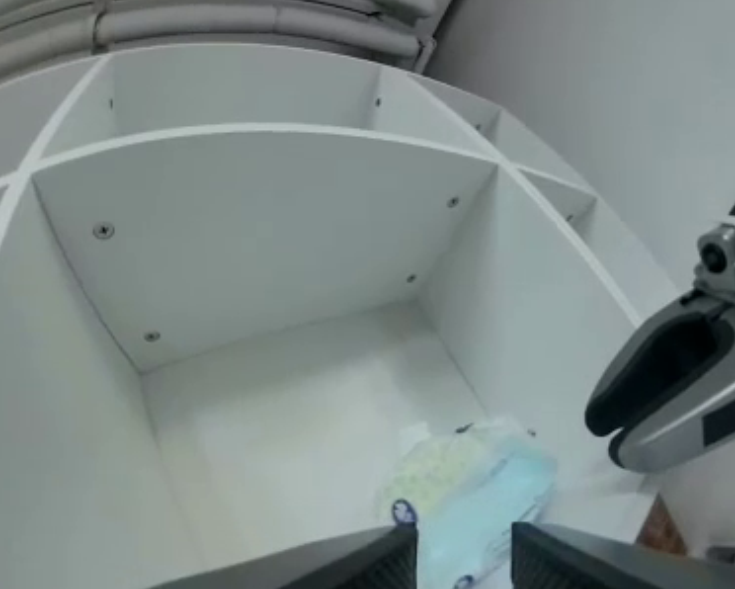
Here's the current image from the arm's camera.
> What's the depth of the pack at pixel x=469, y=503 in this frame?
approximately 13.8 centimeters
> Give me the range from the camera to the spot at x=382, y=165.
approximately 26.9 centimeters
> Does the spot at x=479, y=220 fall at a range of less than 53 centimeters from the camera?
yep
> Say how far the pack at pixel x=469, y=503 is from the spot at x=374, y=487.
approximately 18.1 centimeters
> So is the spot at x=374, y=487 further from the camera than 10 centimeters, would you say?
yep
